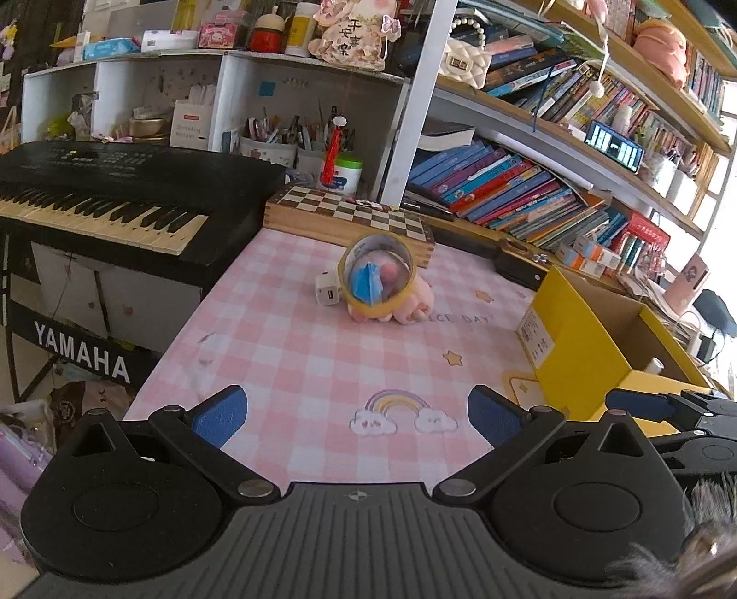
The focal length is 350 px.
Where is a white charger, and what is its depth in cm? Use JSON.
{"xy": [328, 290], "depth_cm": 40.4}
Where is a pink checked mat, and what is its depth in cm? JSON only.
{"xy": [286, 350], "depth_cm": 33.5}
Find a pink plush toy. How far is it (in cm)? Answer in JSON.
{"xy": [410, 302], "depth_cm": 38.8}
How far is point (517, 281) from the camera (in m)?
0.629
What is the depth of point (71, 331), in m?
0.677
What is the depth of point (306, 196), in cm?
58.7
